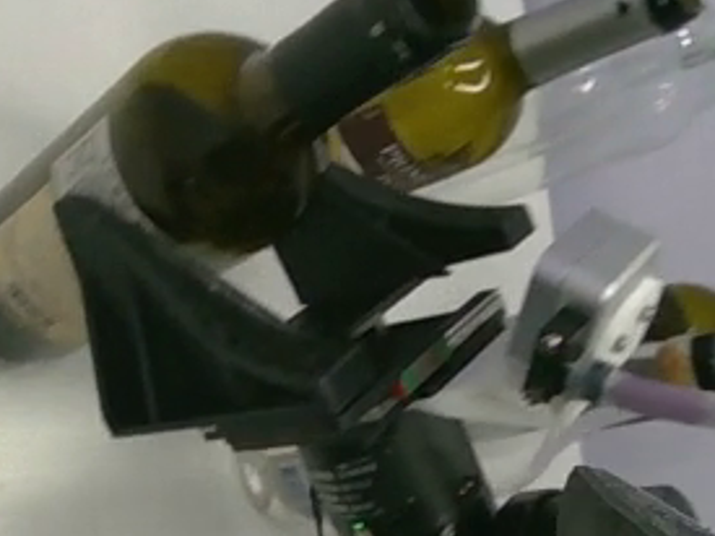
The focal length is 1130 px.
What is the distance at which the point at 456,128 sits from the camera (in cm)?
47.6

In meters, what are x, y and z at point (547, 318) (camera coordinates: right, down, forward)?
(0.053, 0.015, 0.319)

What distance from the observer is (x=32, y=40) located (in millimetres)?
562

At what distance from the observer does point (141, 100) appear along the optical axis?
362 millimetres

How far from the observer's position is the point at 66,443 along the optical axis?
51.3 cm

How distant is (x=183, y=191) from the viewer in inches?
14.05

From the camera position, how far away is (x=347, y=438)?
13.79 inches

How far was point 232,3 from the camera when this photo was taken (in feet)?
2.255

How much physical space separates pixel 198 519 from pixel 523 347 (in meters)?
0.285

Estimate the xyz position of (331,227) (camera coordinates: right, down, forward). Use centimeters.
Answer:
(-1.0, -1.4, 40.6)

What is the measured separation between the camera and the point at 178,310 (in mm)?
344

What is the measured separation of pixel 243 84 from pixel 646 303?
14.0 centimetres

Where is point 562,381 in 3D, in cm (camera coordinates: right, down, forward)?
(5.7, 3.2, 31.5)

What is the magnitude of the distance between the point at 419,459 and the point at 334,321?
0.070 m

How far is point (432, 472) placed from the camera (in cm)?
36.7
